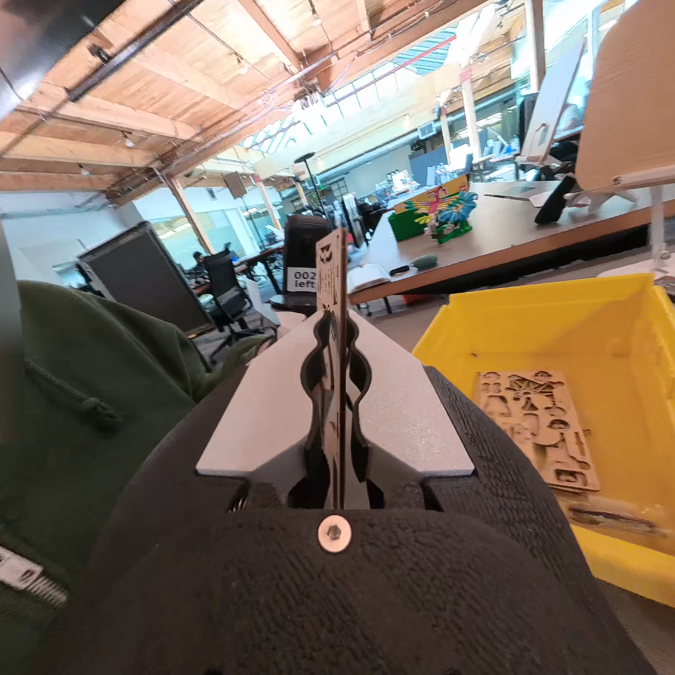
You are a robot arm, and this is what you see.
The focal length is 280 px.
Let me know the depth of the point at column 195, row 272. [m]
3.78 meters.
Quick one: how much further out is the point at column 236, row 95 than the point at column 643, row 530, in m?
4.77 meters.
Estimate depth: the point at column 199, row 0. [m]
2.52 meters.
